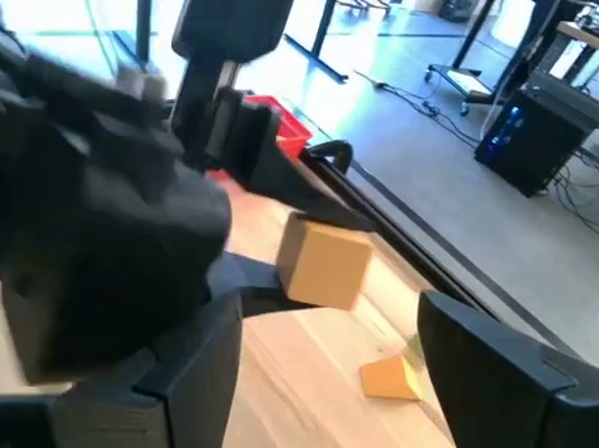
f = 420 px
I'm trying to aim at the orange block at 389,374 — tell me the sideways and up/down shift. Round it. -> right 8 cm, down 20 cm
